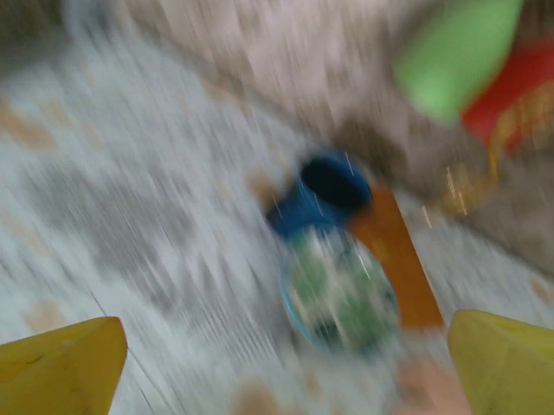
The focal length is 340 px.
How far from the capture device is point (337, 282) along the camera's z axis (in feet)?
1.190

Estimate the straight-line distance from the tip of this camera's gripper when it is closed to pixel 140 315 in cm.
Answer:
22.5

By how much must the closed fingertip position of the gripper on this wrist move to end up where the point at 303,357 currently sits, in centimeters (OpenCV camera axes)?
(2.0, 10.6, 22.2)

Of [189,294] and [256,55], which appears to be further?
[256,55]

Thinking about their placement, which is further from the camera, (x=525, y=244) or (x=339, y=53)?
(x=525, y=244)

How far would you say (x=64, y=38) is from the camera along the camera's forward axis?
42.4 cm

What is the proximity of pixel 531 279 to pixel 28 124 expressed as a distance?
2.415 feet

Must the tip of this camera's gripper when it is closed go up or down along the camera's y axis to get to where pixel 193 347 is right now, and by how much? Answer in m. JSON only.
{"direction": "down", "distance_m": 0.082}

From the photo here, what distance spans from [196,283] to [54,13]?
414 millimetres

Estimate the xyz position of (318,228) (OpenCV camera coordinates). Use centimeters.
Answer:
(3.8, 2.1, 34.0)

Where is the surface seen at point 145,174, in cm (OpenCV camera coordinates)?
(-14.2, -3.6, 35.7)

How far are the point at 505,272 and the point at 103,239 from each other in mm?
577

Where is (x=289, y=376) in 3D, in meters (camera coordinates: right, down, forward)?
(0.009, 0.151, 0.300)

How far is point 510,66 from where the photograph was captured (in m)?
0.347

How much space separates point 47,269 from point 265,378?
20.1 centimetres

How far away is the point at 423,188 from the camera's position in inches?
21.74

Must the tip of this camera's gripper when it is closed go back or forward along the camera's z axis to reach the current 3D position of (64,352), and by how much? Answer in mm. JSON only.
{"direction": "back", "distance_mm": 22}

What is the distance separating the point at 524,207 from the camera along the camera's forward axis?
52.0cm

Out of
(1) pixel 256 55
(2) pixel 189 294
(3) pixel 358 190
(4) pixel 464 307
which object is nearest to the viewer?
(2) pixel 189 294

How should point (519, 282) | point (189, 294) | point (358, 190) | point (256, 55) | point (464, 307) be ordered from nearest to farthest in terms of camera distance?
point (189, 294), point (358, 190), point (464, 307), point (256, 55), point (519, 282)

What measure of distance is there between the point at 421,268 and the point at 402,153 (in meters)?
0.186

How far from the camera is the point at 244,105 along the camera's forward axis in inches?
19.58

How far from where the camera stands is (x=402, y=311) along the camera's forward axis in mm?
376

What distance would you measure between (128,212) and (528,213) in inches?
22.58

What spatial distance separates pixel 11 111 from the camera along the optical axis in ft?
1.090

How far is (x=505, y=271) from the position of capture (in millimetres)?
538

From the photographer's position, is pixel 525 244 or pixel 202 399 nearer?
pixel 202 399
